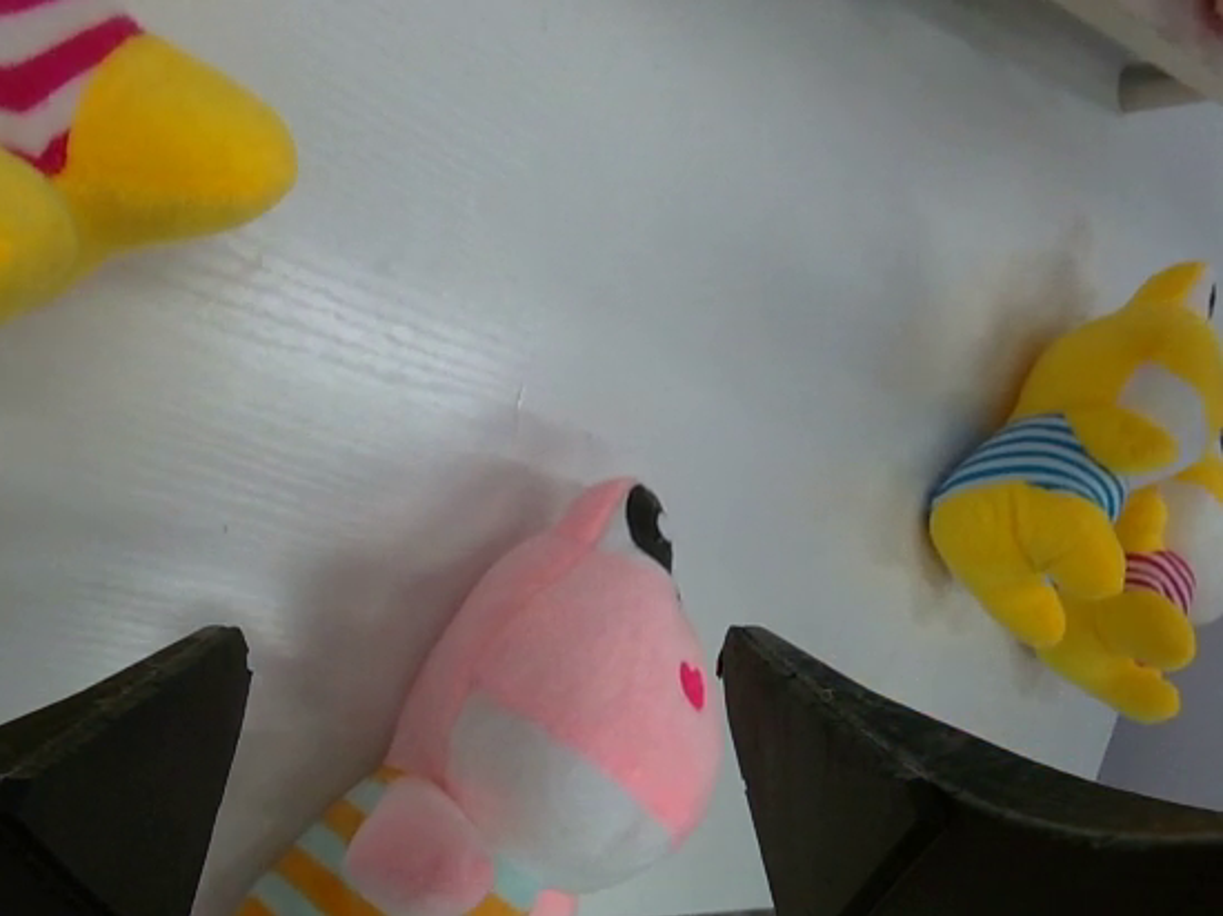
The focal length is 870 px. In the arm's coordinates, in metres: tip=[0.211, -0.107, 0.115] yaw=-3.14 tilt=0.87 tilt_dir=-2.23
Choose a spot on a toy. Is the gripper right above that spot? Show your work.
Toy: at (552, 761)
Going straight down, the gripper lands at: (256, 527)
Gap right in the picture: about 0.042 m
Gap up in the picture: about -0.050 m
Picture right, in the arm's axes = (cos(yaw), sin(yaw)) = (cos(-3.14), sin(-3.14)) = (-1.000, -0.002)
Picture up, in the arm's axes = (-sin(yaw), cos(yaw)) = (0.002, -1.000)
Move = gap right * picture right + gap up * picture up = 0.042 * (-1.000, -0.002) + (-0.050) * (0.002, -1.000) = (-0.042, 0.050) m
New position = tip + move = (0.211, -0.107) + (-0.042, 0.050) = (0.169, -0.057) m
Length of the move = sqrt((-0.042)^2 + 0.050^2) = 0.065 m
Lined up (within 0.02 m)? 0.065 >= 0.02, so no
